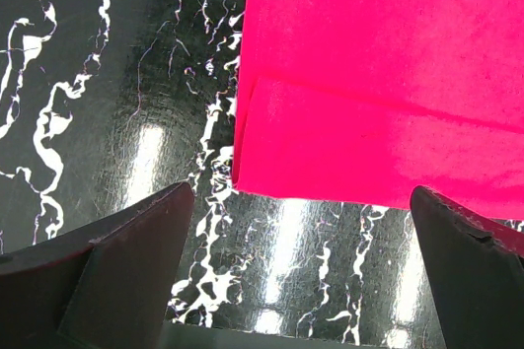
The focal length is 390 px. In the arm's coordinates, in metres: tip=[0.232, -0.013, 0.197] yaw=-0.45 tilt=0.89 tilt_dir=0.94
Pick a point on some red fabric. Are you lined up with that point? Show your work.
Red fabric: at (433, 44)
Going straight down, the gripper lands at: (255, 168)
Error right in the image ≈ 0.168 m
Error up in the image ≈ 0.118 m
Image right, in the arm's axes = (cos(yaw), sin(yaw)) = (cos(-0.45), sin(-0.45)) = (0.900, -0.435)
Image up, in the arm's axes = (-sin(yaw), cos(yaw)) = (0.435, 0.900)
Move = error right × image right + error up × image up = 0.168 × (0.900, -0.435) + 0.118 × (0.435, 0.900) = (0.203, 0.033) m
Goal = tip + move = (0.232, -0.013) + (0.203, 0.033) = (0.435, 0.020) m
Distance to move = √(0.203² + 0.033²) = 0.206 m
Lined up (within 0.02 m)? 0.206 ≥ 0.02, so no
